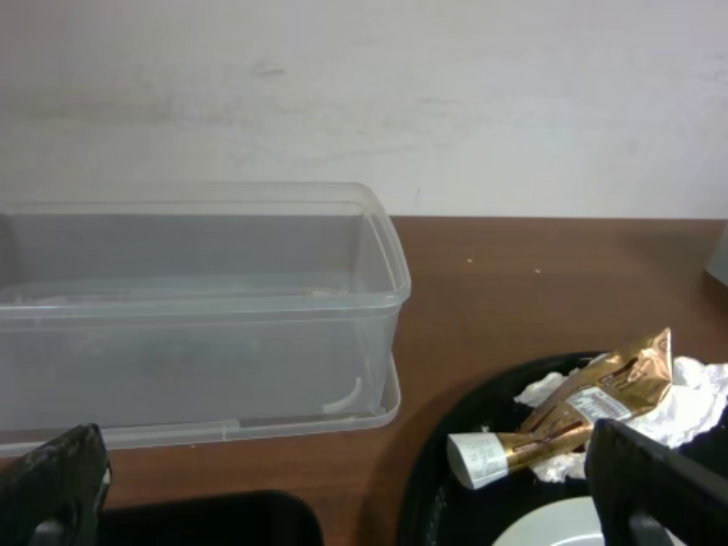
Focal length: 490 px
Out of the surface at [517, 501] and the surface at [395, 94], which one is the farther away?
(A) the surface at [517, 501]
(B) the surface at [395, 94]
(B)
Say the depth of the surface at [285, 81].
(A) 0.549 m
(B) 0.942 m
(A)
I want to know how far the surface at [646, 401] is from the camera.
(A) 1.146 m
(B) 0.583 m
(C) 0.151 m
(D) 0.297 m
(D)
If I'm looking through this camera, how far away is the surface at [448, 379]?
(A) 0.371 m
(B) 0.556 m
(A)
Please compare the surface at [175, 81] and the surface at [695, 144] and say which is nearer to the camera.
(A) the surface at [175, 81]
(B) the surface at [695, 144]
(A)
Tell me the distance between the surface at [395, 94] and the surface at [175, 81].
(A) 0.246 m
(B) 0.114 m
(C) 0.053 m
(A)
